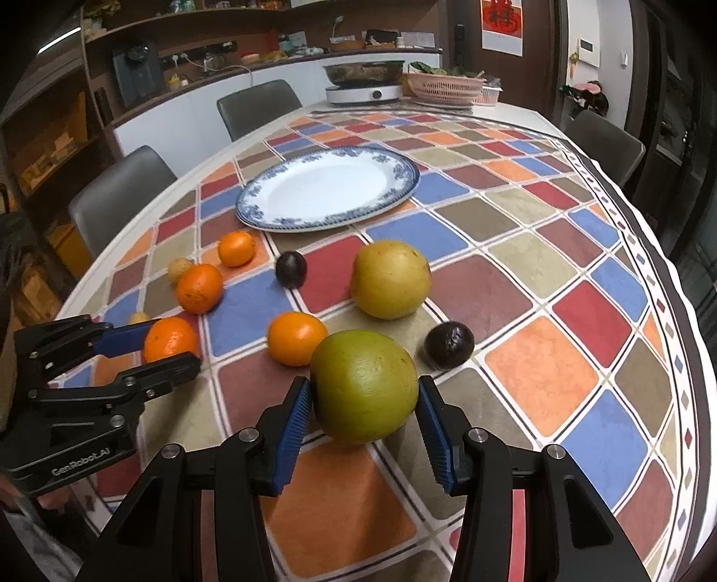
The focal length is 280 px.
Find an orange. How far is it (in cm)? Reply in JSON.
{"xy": [295, 334], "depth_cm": 14.9}
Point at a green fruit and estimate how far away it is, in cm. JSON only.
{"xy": [364, 380], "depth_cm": 9.6}
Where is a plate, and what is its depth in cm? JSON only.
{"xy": [327, 189], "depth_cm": 30.0}
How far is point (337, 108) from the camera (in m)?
0.677
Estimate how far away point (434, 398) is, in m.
0.097
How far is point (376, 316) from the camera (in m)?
0.166
